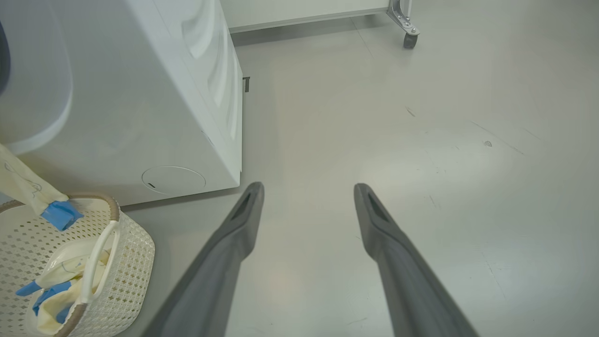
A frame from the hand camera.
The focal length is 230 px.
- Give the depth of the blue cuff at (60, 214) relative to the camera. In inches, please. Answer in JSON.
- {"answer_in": 12.8}
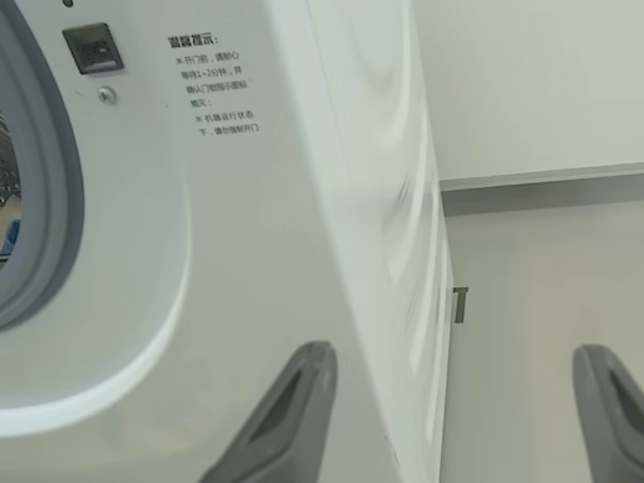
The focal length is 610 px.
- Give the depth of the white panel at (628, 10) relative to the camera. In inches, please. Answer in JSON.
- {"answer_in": 28.3}
